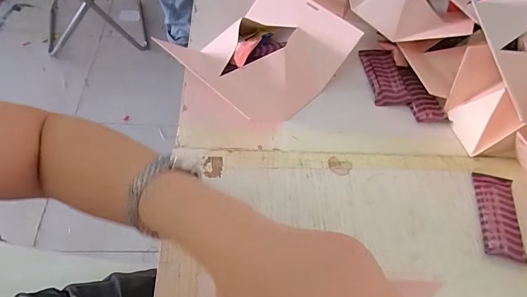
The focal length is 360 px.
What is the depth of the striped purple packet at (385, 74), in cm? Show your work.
Endpoints: (376, 49), (396, 106)
True size ≈ 8.1 cm
Apparent size = √((396 - 376)² + (106 - 49)²) = 60 px
Distance = focal length · true size / apparent size = 360 · 8.1 / 60 = 48.6 cm
